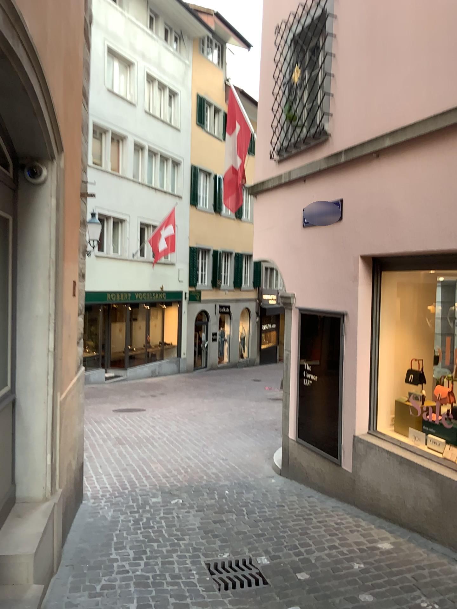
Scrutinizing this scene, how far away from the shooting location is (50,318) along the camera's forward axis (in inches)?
138

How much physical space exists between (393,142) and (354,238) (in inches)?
38.4

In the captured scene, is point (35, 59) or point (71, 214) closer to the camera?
point (35, 59)

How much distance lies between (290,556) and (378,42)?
4.46 m

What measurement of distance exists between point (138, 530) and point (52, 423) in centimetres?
143

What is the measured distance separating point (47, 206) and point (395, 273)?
303cm

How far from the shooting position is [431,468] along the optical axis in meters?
4.09

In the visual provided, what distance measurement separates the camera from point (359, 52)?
493 cm

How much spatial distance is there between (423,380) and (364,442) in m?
0.82

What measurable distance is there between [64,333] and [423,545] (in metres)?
3.19

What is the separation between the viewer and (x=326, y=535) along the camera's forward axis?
4.19m

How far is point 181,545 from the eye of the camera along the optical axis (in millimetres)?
4062

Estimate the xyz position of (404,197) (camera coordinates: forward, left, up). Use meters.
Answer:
(4.35, -1.50, 0.90)

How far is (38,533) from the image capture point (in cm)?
302

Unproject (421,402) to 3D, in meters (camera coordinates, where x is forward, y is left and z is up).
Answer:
(4.52, -1.70, -0.88)

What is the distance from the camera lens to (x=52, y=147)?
3.31 meters

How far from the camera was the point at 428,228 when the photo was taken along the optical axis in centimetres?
412

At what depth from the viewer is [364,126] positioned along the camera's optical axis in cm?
481

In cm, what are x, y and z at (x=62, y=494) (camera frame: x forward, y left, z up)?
(364, 120, -138)
